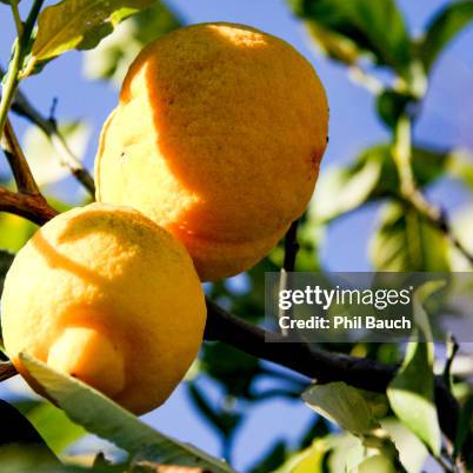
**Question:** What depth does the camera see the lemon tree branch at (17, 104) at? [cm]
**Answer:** 64.2

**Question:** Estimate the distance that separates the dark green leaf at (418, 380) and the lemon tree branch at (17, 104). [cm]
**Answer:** 23.5

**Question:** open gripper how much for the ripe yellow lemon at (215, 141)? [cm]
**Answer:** 7.4

